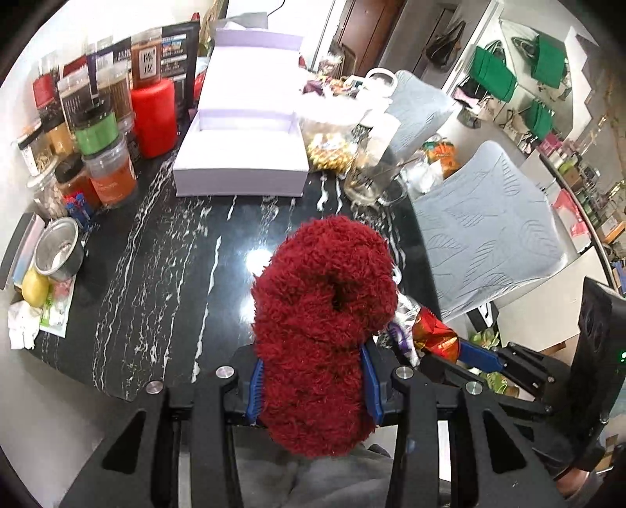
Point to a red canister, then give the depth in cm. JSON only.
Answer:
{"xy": [155, 113], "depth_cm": 30.6}

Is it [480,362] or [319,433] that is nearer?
[319,433]

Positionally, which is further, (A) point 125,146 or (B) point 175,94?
(B) point 175,94

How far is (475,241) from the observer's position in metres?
0.525

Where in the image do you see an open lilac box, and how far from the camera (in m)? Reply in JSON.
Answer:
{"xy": [243, 152], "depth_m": 0.436}

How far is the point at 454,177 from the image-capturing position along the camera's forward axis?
620 millimetres

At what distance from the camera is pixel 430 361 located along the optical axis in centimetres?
14.5

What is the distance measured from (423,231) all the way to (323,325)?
68.7 centimetres

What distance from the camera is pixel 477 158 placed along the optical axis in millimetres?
544

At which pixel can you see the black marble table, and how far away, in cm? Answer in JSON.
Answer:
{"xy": [157, 254], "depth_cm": 29.3}

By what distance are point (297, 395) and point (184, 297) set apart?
0.830ft

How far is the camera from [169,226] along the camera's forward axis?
32.1cm

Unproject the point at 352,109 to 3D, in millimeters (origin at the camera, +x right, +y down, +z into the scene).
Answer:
(90, -341, 442)

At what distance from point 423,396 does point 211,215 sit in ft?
1.202

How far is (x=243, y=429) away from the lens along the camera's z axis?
225 mm

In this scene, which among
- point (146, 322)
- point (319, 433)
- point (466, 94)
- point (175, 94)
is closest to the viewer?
point (319, 433)

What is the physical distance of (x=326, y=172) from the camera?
0.470m

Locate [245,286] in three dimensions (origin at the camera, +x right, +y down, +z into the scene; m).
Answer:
(-0.088, 0.029, 0.308)

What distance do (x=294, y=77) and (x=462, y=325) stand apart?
153.9cm

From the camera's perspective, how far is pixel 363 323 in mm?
90
